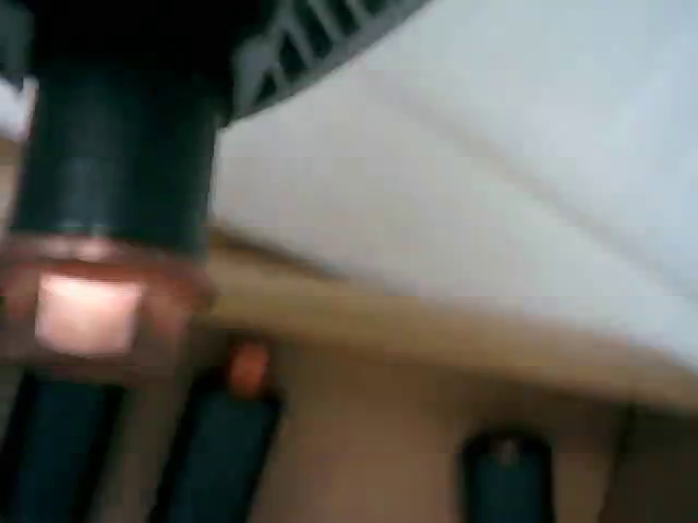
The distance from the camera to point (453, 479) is 20.7 centimeters.
